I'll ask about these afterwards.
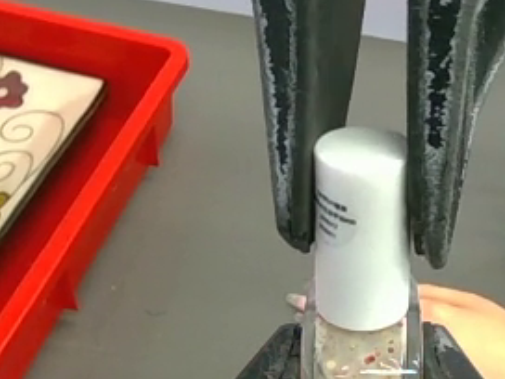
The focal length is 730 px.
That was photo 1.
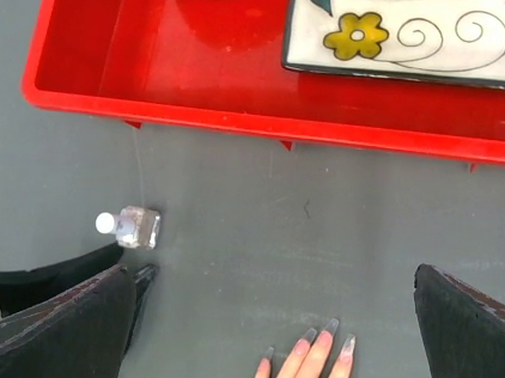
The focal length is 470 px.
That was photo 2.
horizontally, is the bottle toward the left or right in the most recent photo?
left

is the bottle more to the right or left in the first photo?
right

